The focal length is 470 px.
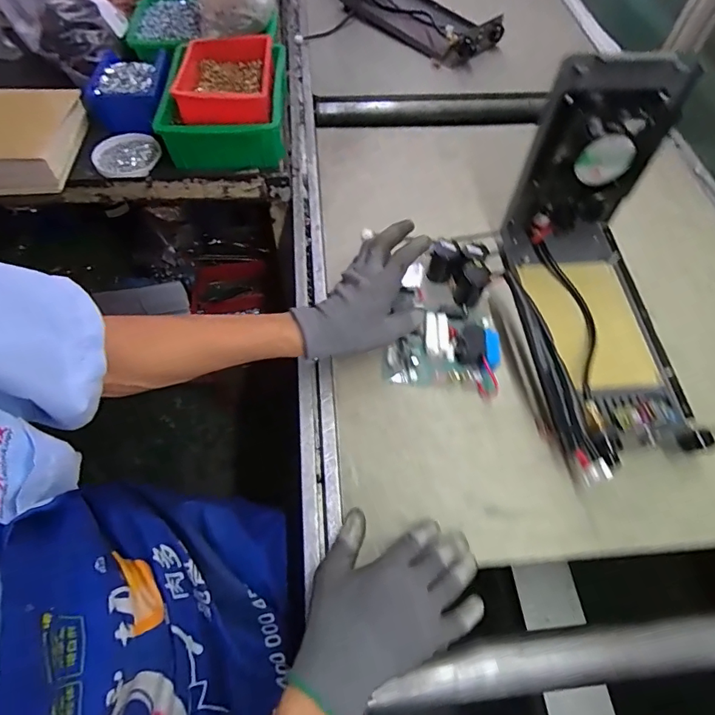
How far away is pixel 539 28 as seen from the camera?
1.226m

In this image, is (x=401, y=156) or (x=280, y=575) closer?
(x=280, y=575)

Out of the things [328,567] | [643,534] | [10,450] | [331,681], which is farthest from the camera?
[643,534]

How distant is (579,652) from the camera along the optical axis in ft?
1.410

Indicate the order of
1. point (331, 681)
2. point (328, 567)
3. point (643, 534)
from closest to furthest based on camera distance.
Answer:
point (331, 681) → point (328, 567) → point (643, 534)

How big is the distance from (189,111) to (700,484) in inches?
31.22

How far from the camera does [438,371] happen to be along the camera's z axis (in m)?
0.558

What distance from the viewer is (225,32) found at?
765mm

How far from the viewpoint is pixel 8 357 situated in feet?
0.982

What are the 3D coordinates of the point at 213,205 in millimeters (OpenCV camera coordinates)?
(-326, -345, 1059)

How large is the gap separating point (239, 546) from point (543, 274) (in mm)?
498

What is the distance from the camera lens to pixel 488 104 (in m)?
0.887

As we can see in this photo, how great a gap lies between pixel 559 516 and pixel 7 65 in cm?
110.1

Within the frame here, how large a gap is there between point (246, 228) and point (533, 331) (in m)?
0.774

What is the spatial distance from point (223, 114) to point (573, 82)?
45.2 centimetres

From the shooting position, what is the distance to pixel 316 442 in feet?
1.703

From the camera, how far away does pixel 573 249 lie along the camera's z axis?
658mm

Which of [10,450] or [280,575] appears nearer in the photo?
[10,450]

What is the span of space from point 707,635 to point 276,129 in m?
0.769

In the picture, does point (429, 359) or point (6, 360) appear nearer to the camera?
point (6, 360)

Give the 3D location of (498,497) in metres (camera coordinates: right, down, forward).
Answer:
(0.145, 0.145, 0.483)

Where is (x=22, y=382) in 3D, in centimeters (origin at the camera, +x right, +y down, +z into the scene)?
(-22.5, 1.7, 31.3)

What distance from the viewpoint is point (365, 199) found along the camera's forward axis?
758 mm
